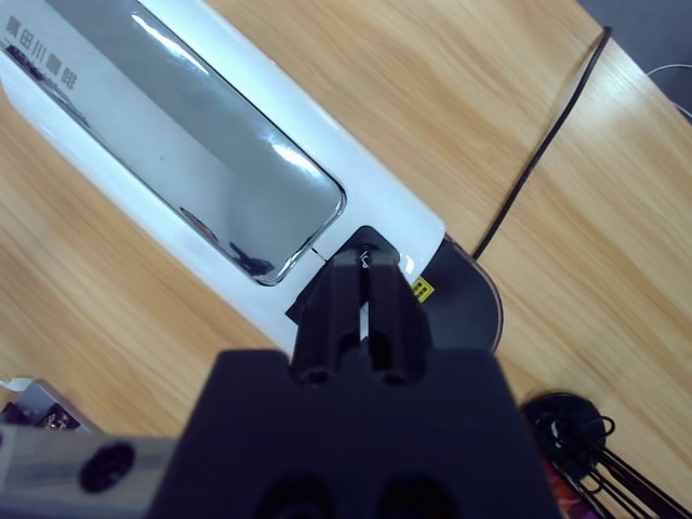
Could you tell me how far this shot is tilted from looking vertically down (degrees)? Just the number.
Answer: 2
